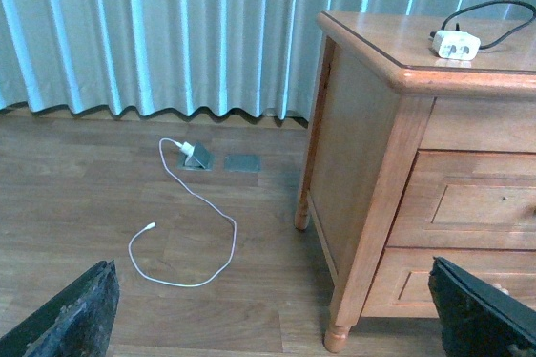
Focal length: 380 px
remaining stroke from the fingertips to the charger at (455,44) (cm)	36.2
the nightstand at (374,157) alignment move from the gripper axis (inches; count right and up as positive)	+6.8, -4.8
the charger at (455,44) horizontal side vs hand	right
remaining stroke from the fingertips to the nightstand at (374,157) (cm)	36.2
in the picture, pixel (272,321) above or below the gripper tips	below
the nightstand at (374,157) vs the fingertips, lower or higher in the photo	higher
